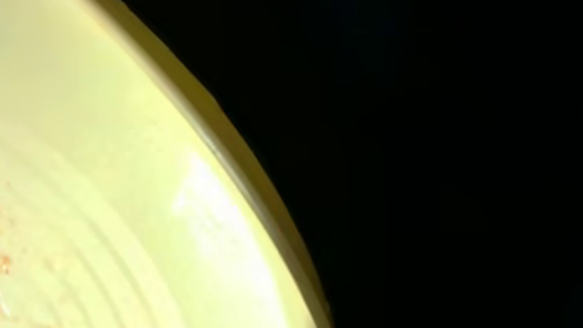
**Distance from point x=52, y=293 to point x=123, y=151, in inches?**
1.4 inches

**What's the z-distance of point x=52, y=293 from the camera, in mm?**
101 millimeters

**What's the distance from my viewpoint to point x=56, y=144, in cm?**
9.0 centimeters

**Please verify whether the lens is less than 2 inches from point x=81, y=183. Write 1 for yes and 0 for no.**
0

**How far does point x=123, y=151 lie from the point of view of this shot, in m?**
0.086 meters

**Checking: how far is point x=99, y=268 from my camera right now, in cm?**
9.6 centimeters

